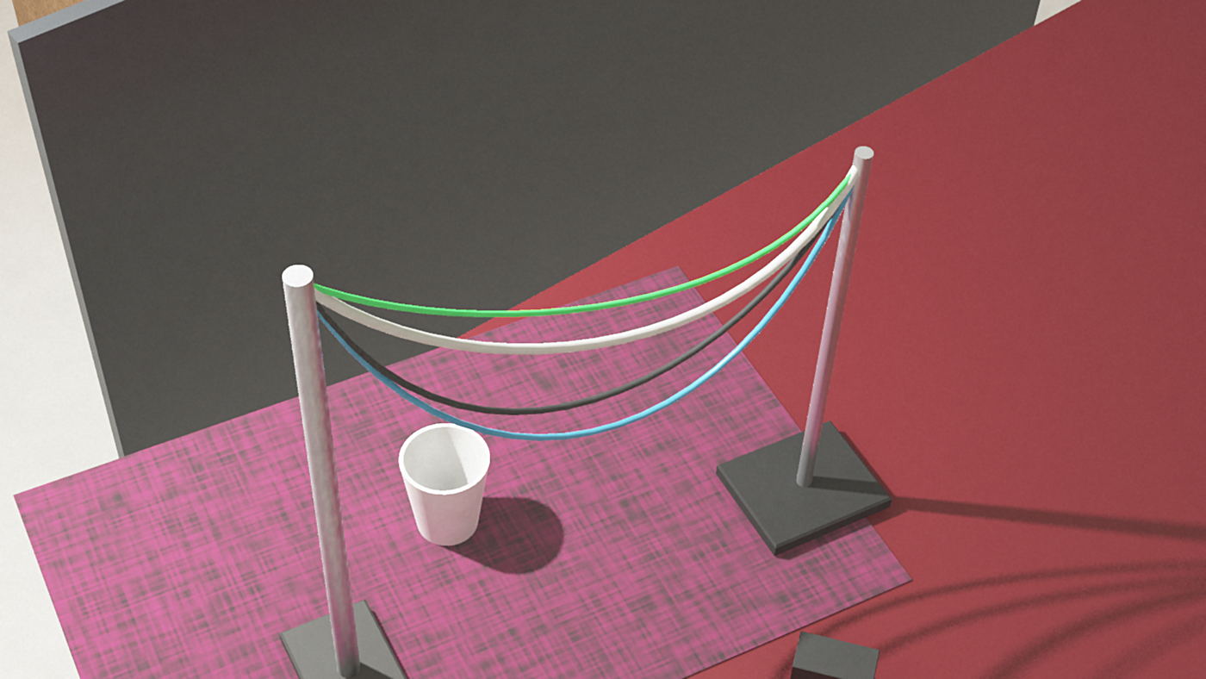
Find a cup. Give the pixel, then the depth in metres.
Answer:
(445,470), 1.533 metres

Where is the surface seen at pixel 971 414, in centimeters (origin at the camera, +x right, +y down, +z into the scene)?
(33.4, 6.8, 164.3)

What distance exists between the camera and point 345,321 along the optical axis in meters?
2.062

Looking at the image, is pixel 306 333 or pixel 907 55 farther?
pixel 907 55

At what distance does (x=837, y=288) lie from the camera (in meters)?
1.379

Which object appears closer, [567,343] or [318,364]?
[318,364]

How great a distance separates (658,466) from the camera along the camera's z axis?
1.588 m

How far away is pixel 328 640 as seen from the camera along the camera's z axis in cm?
143.9

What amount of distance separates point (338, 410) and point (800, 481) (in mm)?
415

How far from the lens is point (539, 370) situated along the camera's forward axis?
1.659 m

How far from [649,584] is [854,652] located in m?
0.184

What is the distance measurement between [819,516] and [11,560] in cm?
125.6

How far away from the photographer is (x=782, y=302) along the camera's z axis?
1361 mm

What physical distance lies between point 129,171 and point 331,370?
0.451m

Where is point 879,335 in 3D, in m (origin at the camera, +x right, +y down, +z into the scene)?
(0.260, -0.004, 1.705)

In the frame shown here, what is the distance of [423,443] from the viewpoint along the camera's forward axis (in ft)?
4.934

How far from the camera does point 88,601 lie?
1.474 metres

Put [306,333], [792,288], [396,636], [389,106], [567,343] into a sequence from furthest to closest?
[389,106] → [396,636] → [792,288] → [567,343] → [306,333]
